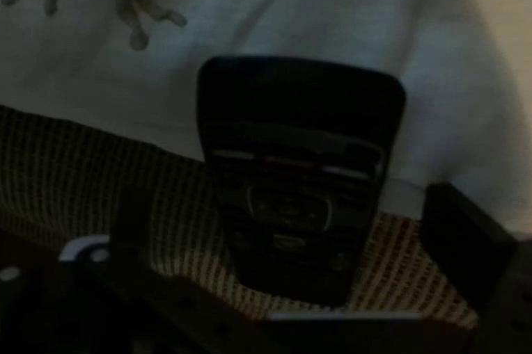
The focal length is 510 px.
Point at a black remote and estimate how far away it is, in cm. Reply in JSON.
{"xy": [299, 117], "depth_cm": 13.1}
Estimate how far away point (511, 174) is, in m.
0.147
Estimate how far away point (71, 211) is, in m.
0.271
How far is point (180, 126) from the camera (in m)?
0.160
